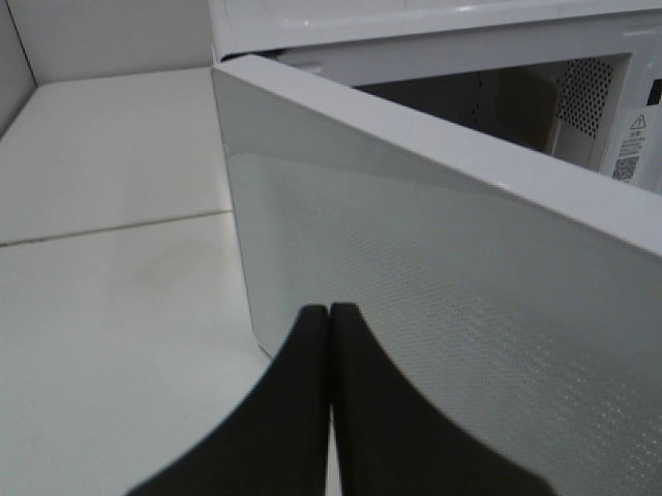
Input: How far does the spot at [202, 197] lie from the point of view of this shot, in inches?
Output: 25.8 in.
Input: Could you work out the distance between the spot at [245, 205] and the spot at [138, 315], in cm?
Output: 21.7 cm.
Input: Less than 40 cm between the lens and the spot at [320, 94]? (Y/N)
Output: Y.
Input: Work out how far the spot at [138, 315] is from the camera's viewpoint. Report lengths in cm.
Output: 48.2 cm.
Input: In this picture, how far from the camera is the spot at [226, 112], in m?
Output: 0.300 m.
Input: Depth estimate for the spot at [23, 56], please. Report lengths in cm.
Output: 97.0 cm.
